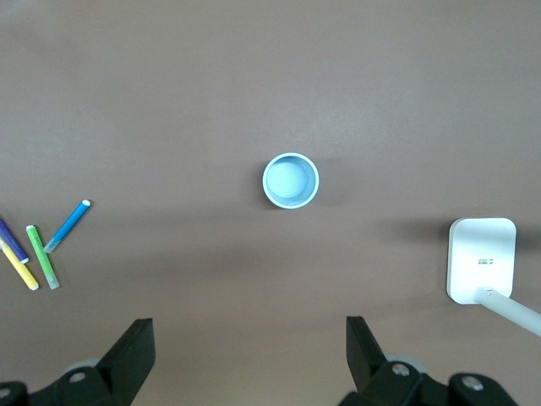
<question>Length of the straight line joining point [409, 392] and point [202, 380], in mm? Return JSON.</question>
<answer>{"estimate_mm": 690}</answer>
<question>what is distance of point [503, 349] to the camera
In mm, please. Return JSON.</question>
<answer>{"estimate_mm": 659}</answer>
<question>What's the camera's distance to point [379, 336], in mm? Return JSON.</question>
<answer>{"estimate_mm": 660}</answer>
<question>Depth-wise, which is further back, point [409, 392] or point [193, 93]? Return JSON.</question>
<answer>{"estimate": "point [193, 93]"}</answer>
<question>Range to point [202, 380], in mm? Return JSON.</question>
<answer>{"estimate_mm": 680}</answer>
